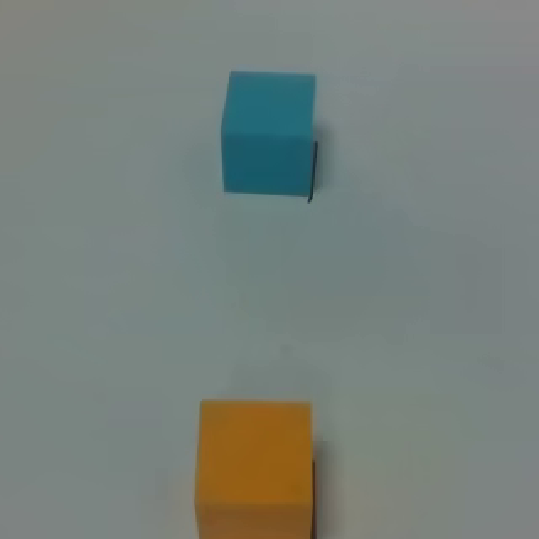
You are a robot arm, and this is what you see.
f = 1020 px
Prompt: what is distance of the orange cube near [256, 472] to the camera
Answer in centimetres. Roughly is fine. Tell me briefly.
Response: The depth of the orange cube near [256, 472] is 36 centimetres.

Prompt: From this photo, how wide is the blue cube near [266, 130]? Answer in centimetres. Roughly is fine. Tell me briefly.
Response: Side to side, the width of the blue cube near [266, 130] is about 4 centimetres.

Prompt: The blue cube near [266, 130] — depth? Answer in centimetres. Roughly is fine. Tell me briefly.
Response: The blue cube near [266, 130] sits 46 centimetres from the camera.

